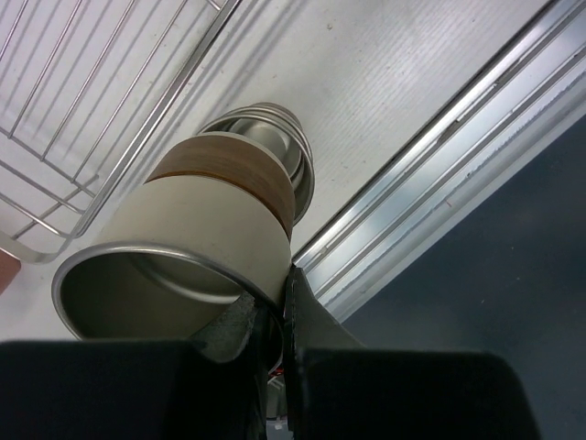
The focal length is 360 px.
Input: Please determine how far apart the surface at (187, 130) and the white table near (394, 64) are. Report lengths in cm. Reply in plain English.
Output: Straight-line distance, the surface at (187, 130) to the white table near (394, 64): 18.5 cm.
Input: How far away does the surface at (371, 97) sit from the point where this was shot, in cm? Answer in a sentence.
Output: Looking through the camera, the surface at (371, 97) is about 30.2 cm away.
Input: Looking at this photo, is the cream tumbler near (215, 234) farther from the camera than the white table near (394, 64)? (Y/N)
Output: N
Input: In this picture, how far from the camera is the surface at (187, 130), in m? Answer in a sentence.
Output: The distance from the camera to the surface at (187, 130) is 0.316 m.
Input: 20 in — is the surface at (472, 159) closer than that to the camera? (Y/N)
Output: Y
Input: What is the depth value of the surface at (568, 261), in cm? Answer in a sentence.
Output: The surface at (568, 261) is at a depth of 36.2 cm.
